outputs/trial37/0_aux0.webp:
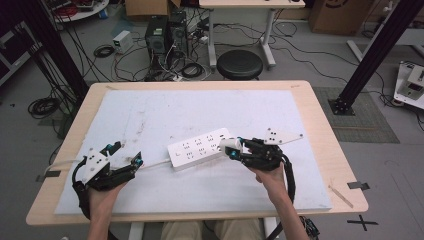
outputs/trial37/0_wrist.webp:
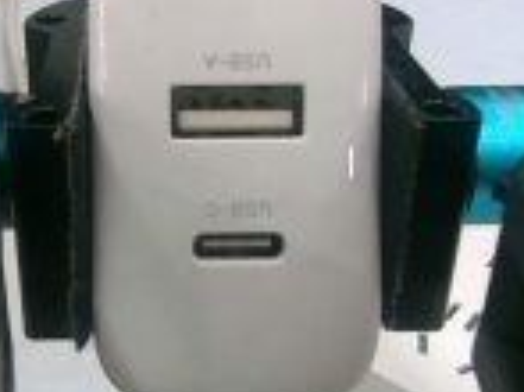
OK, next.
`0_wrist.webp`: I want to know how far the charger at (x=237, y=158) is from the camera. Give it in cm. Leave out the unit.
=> 8.8
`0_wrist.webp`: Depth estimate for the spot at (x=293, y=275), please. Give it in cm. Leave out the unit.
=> 9.3
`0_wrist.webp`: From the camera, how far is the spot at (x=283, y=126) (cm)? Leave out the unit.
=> 8.8
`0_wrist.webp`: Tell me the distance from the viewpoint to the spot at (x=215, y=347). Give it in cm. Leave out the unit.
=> 9.4
